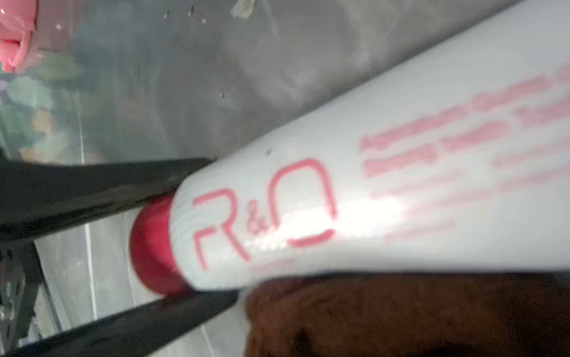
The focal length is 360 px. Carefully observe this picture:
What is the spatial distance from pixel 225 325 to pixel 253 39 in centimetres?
9.1

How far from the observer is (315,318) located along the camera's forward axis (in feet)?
0.28

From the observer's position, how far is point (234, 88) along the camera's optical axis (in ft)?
0.40

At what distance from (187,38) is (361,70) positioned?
0.08 m

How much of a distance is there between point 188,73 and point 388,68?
8.7 cm

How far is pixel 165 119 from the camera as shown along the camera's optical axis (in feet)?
0.50

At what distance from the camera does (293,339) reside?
0.09m

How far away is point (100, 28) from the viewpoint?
0.661 ft

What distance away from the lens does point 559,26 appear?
61 millimetres

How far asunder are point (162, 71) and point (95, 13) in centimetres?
9.3

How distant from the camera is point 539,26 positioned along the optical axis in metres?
0.06

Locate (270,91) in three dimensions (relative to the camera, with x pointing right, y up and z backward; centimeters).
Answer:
(-0.4, 2.5, -10.9)

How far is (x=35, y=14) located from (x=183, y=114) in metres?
0.26

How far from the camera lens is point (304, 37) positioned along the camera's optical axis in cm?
9.9

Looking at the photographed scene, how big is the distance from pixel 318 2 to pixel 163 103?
0.281 ft

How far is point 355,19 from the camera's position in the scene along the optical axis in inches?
3.46

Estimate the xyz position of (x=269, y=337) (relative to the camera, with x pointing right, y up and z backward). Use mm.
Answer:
(-3, -33, -90)

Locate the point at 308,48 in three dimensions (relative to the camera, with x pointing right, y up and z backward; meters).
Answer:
(0.007, 0.034, -0.098)
